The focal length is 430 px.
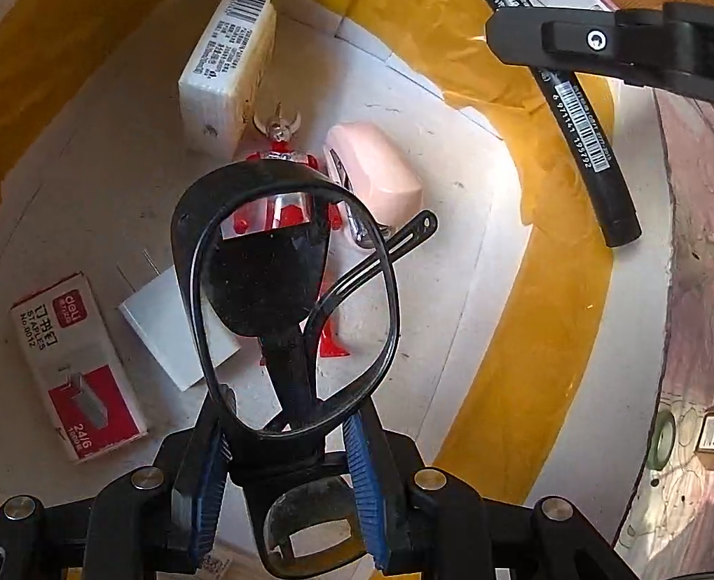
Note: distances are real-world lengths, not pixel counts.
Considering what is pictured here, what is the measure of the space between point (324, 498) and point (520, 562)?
2.55 inches

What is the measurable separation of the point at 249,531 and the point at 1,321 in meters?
0.147

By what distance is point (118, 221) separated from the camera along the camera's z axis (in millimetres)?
167

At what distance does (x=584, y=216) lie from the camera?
16.2 centimetres

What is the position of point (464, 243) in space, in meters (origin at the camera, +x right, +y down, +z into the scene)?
(0.059, -0.025, 0.231)

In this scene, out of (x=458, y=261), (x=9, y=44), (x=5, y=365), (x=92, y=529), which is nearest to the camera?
(x=92, y=529)

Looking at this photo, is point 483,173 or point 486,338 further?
point 483,173

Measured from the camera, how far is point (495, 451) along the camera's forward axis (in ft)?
0.495

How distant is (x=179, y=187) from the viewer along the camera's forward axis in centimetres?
17.9

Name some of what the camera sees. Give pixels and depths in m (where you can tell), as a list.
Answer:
- pink stapler (380, 169): 0.175 m
- white card (176, 330)
- tissue pack (225, 64): 0.142 m

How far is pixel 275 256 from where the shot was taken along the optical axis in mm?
105

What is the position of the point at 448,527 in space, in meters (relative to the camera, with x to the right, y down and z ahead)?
(0.018, 0.042, 0.068)

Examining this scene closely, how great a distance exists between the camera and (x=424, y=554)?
0.069 metres

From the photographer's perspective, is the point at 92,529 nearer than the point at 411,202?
Yes

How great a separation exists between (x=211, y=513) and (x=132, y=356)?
0.107 meters

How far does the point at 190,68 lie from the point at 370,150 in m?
0.082

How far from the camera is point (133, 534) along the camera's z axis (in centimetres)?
5.7

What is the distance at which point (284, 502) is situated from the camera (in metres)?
0.109
